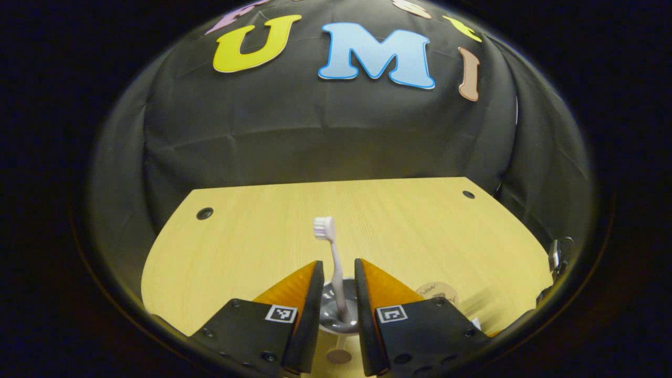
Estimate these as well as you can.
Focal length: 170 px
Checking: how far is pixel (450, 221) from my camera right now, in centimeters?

37.7 centimeters.

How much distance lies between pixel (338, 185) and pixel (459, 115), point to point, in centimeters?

58.3 centimeters.

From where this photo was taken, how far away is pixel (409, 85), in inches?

15.8 inches.

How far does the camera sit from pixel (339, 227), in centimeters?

36.9 centimeters.

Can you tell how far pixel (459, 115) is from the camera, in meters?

0.463 meters.

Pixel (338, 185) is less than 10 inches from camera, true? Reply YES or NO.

NO.

